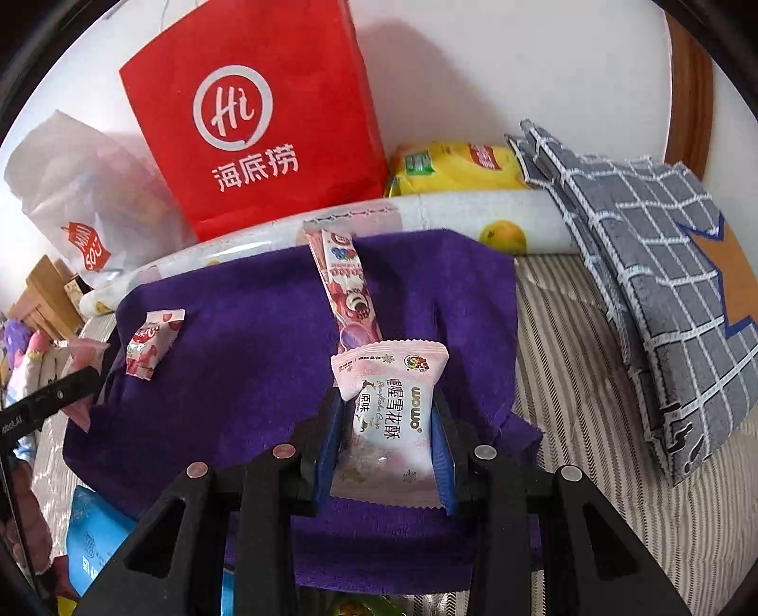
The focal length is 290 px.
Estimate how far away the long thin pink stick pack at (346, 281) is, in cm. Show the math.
Physical size ≈ 2.5 cm
Edge pixels: (324, 288), (365, 276)
Apparent size = √((365 - 324)² + (288 - 276)²) = 43 px
Distance = focal length · physical size / apparent size = 290 · 2.5 / 43 = 16.9 cm
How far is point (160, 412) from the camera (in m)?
0.168
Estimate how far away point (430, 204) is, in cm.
21.0
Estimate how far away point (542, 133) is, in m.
0.177
